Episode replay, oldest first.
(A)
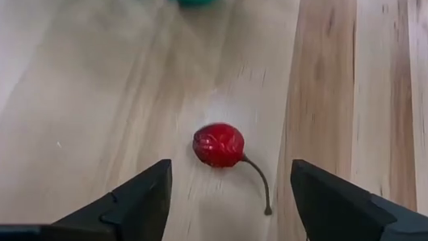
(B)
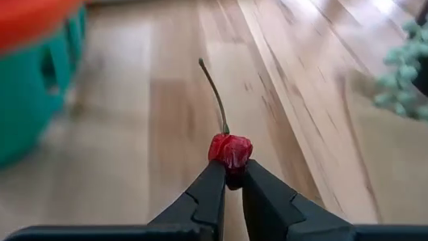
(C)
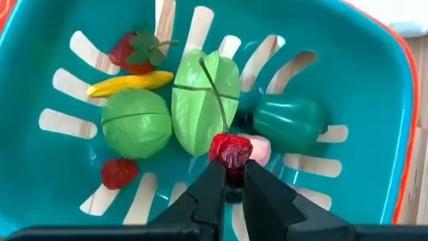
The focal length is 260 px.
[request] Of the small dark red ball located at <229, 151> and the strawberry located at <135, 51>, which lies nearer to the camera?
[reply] The small dark red ball
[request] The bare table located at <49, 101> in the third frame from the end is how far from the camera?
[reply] 0.12 meters
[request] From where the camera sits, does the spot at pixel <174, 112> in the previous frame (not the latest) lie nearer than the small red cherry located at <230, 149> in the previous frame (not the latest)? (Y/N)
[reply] N
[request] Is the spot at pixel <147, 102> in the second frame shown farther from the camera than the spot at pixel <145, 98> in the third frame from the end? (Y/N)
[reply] Y
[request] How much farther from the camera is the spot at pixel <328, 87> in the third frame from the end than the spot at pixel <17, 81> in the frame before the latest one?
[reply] 0.07 meters
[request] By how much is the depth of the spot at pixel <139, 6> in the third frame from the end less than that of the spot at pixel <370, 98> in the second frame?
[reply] 0.04 meters
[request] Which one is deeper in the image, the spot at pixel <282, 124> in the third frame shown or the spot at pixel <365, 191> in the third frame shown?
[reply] The spot at pixel <282, 124> in the third frame shown
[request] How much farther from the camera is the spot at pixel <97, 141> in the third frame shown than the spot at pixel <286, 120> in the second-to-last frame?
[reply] 0.03 meters
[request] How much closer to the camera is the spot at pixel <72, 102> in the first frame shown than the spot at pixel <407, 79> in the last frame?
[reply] 0.03 meters
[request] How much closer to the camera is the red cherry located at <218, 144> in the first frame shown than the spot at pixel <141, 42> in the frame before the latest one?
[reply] 0.09 meters
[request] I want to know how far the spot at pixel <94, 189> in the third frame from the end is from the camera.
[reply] 0.11 meters
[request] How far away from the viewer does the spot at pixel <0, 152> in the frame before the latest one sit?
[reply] 0.11 meters
